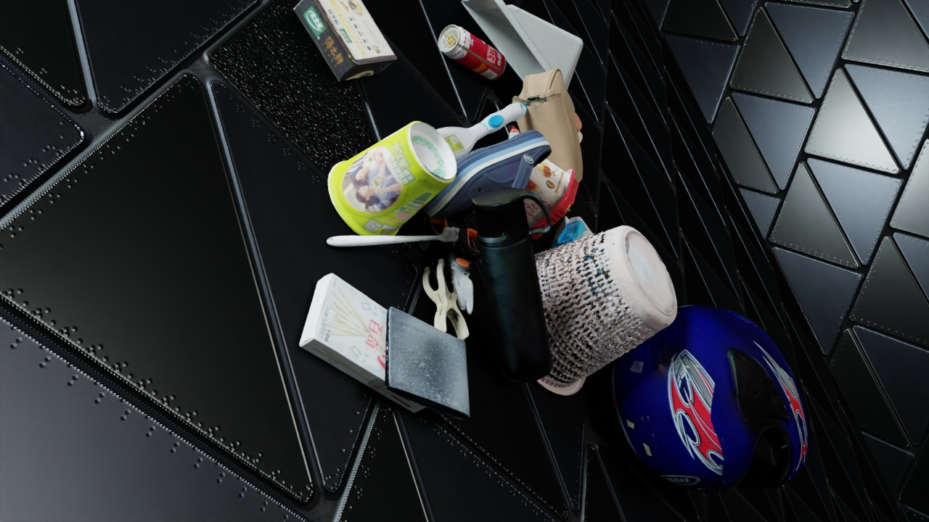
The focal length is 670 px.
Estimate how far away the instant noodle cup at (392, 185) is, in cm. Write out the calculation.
Opposite edges: (337, 213), (452, 150)
Physical span ≈ 15.3 cm
Apparent span = √((452 − 337)² + (213 − 150)²) = 131 px
Depth = focal length × physical span ÷ apparent span = 670 × 15.3 ÷ 131 = 78.3 cm
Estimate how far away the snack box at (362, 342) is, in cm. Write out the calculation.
Opposite edges: (301, 334), (425, 406)
Physical span ≈ 15.1 cm
Apparent span = √((425 − 301)² + (406 − 334)²) = 143 px
Depth = focal length × physical span ÷ apparent span = 670 × 15.1 ÷ 143 = 70.7 cm
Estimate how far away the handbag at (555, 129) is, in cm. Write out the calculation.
Opposite edges: (535, 73), (578, 181)
Physical span ≈ 20.2 cm
Apparent span = √((578 − 535)² + (181 − 73)²) = 116 px
Depth = focal length × physical span ÷ apparent span = 670 × 20.2 ÷ 116 = 116.7 cm
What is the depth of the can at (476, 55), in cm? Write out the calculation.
Opposite edges: (440, 33), (503, 72)
Physical span ≈ 13.3 cm
Apparent span = √((503 − 440)² + (72 − 33)²) = 74 px
Depth = focal length × physical span ÷ apparent span = 670 × 13.3 ÷ 74 = 120.4 cm
